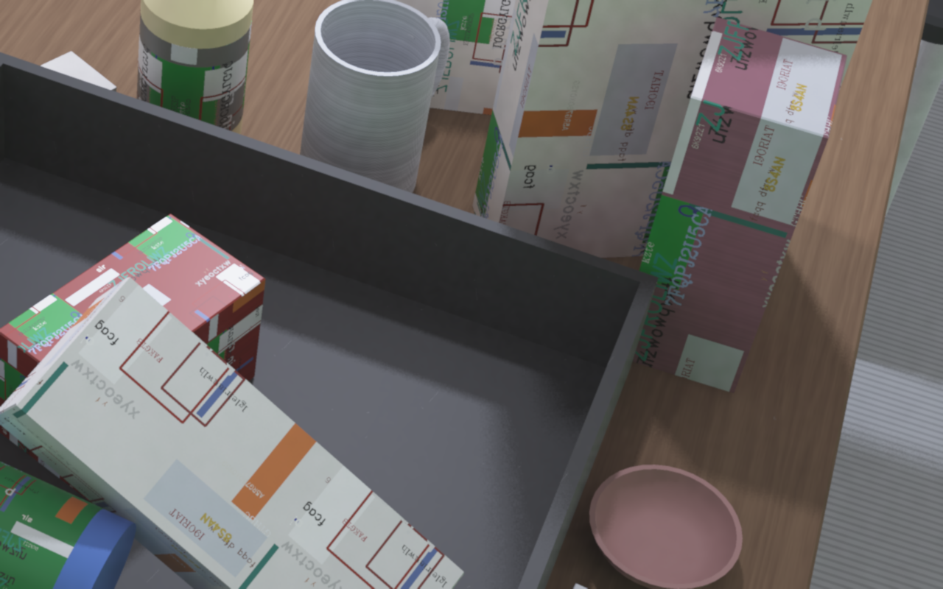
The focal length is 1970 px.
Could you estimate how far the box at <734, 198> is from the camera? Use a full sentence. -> From the viewpoint of this photo, the box at <734, 198> is 1.037 m away.
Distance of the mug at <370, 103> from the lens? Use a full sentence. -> From the lens, the mug at <370, 103> is about 1.129 m away.
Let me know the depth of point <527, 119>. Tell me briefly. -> In camera coordinates, point <527, 119> has a depth of 1.099 m.
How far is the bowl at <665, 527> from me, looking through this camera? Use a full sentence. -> The range from the camera to the bowl at <665, 527> is 1.049 m.
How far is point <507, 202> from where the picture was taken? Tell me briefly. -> The camera depth at point <507, 202> is 1.144 m.
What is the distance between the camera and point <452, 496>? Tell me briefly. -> The z-distance from the camera to point <452, 496> is 1.043 m.
